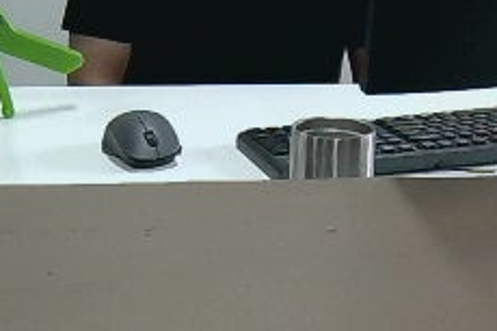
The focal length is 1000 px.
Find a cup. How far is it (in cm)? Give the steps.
Location: (329, 148)
Opposite edges: (290, 148), (372, 148)
Span in pixels = 372 - 290 = 82 px
Actual span ≈ 5.5 cm
Depth = focal length · actual span / span in pixels = 1000 · 5.5 / 82 = 67.1 cm
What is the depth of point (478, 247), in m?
0.537
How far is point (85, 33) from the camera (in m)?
1.433
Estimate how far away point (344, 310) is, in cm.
46.3
